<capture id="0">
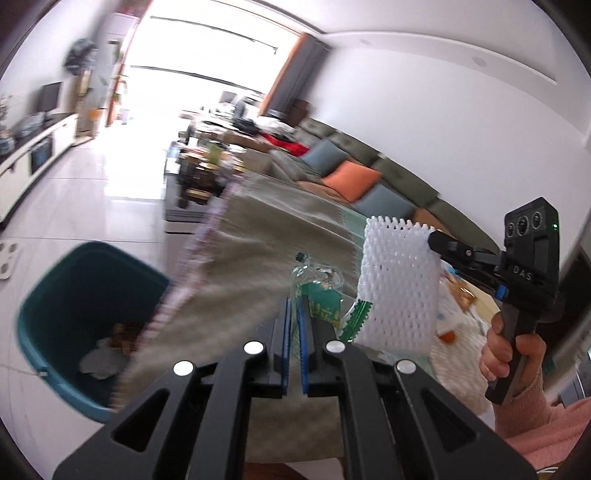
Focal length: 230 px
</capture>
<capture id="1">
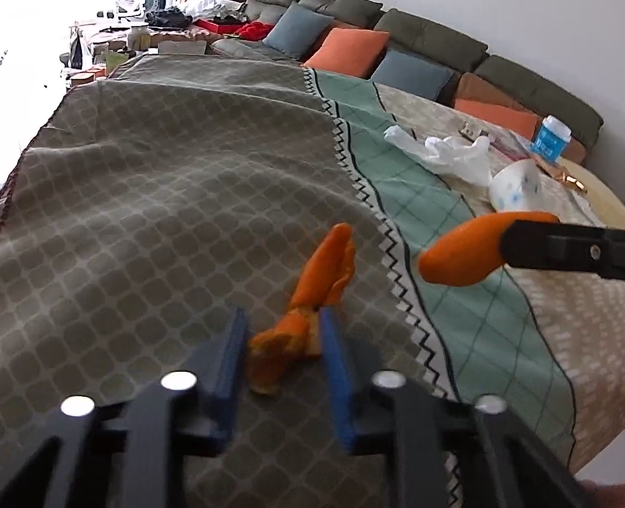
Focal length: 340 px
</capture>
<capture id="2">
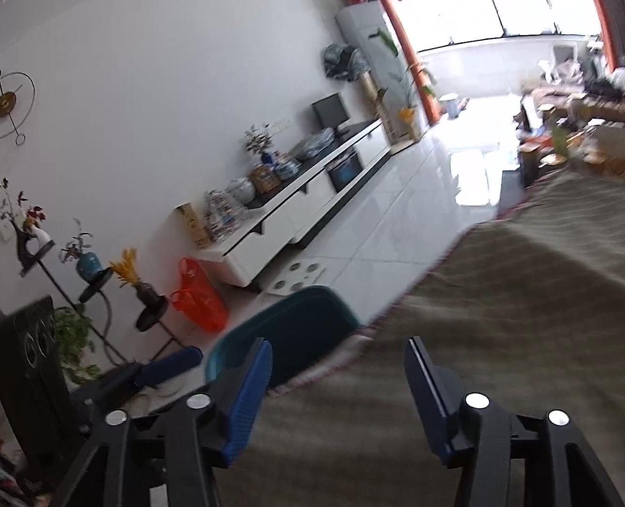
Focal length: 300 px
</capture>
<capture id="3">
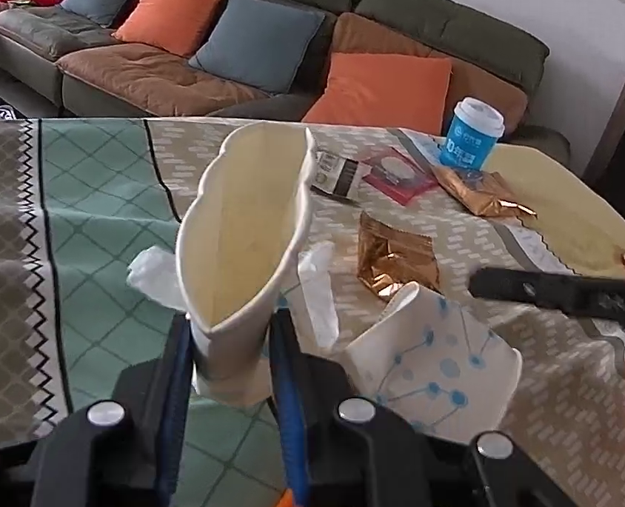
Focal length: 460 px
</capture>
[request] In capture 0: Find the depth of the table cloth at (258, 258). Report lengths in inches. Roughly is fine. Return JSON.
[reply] {"answer_in": 10}
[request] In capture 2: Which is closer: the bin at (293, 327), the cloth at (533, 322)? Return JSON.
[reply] {"answer": "cloth"}
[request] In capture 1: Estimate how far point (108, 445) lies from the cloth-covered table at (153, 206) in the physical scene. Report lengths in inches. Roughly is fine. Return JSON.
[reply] {"answer_in": 5}
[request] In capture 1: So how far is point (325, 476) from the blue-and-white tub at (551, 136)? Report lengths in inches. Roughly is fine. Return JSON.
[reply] {"answer_in": 24}
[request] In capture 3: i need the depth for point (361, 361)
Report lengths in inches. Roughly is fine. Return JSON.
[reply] {"answer_in": 8}
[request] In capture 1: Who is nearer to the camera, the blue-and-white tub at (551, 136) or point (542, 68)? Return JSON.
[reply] {"answer": "blue-and-white tub at (551, 136)"}
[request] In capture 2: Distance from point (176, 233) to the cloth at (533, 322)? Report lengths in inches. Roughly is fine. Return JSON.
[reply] {"answer_in": 69}
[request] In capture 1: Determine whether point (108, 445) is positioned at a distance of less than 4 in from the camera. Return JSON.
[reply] {"answer": true}
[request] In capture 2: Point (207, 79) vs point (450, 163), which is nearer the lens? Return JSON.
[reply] {"answer": "point (207, 79)"}
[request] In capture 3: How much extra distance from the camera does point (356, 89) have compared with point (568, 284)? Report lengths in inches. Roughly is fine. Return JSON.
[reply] {"answer_in": 44}
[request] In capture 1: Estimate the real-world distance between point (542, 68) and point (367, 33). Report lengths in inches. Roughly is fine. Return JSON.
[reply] {"answer_in": 38}
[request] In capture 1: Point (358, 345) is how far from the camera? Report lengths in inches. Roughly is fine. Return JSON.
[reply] {"answer_in": 4}
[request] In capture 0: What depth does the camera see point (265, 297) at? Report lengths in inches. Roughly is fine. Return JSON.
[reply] {"answer_in": 8}
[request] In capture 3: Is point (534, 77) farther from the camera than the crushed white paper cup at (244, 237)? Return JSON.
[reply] {"answer": true}
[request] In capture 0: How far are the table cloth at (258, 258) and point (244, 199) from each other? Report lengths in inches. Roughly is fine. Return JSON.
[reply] {"answer_in": 4}
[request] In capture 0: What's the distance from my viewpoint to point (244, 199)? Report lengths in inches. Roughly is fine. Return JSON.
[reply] {"answer_in": 12}
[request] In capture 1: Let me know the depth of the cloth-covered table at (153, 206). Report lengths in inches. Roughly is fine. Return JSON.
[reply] {"answer_in": 6}
